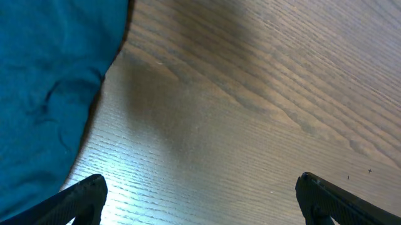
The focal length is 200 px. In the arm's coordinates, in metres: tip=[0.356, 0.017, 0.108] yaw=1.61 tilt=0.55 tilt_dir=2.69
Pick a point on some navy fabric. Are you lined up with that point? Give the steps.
Navy fabric: pixel (43, 81)
Where the gripper would land: (169, 147)
Gap right in the image ~ -0.101 m
Gap up in the image ~ 0.058 m
Image right, in the arm's axes = (cos(yaw), sin(yaw)) = (cos(1.61), sin(1.61)) = (-0.039, 0.999)
Image up, in the arm's axes = (-sin(yaw), cos(yaw)) = (-0.999, -0.039)
Move = gap right * image right + gap up * image up = -0.101 * (-0.039, 0.999) + 0.058 * (-0.999, -0.039) = (-0.054, -0.103) m
Goal = tip + move = (0.356, 0.017) + (-0.054, -0.103) = (0.302, -0.086) m
Distance to move = sqrt((-0.054)**2 + (-0.103)**2) = 0.116 m
Lined up (within 0.02 m)? 0.116 >= 0.02, so no
